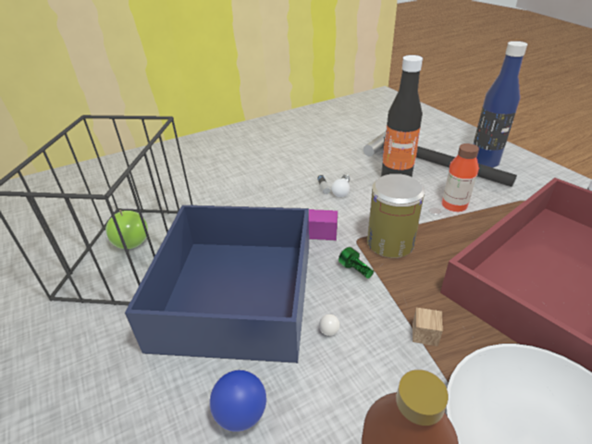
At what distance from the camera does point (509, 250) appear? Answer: It's 62.9 centimetres away.
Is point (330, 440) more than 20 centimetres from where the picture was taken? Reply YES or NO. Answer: YES
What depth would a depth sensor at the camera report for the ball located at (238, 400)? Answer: That's 39.8 centimetres.
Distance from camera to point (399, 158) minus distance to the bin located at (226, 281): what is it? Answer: Looks like 14.9 centimetres.
